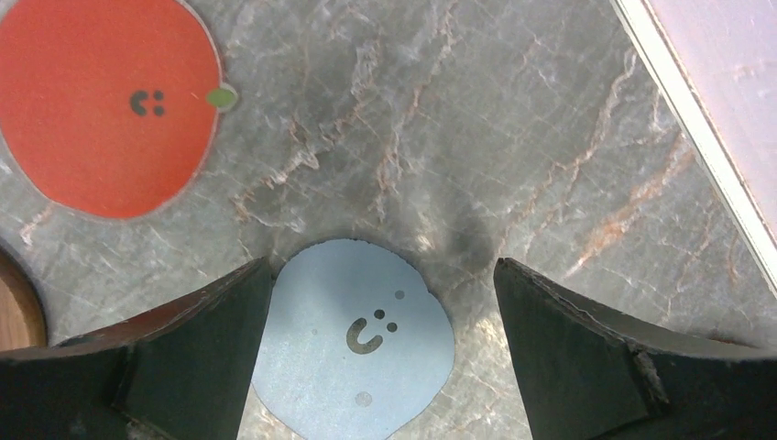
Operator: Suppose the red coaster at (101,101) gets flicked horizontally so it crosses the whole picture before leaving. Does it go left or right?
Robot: Right
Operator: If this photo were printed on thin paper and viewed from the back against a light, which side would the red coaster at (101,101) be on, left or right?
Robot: Right
